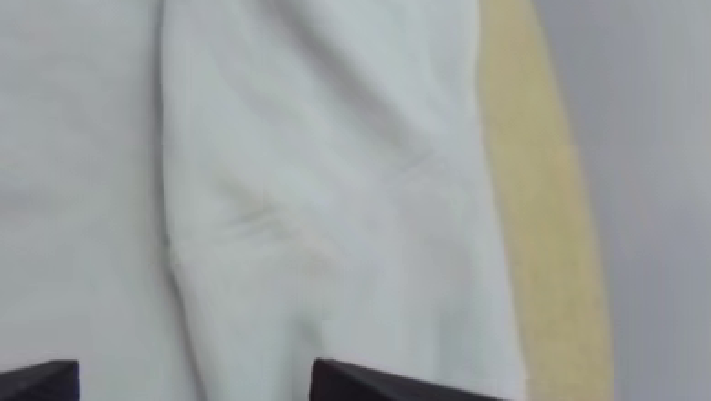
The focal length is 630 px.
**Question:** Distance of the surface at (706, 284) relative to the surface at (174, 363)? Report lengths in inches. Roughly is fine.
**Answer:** about 13 in

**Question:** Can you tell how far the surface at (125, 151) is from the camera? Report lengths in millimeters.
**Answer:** about 175 mm

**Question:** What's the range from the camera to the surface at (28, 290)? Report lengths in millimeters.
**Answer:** about 146 mm

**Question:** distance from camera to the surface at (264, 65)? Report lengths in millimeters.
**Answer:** about 217 mm

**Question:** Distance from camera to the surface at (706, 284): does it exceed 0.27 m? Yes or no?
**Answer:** yes

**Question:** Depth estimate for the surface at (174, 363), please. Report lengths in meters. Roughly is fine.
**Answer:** about 0.17 m

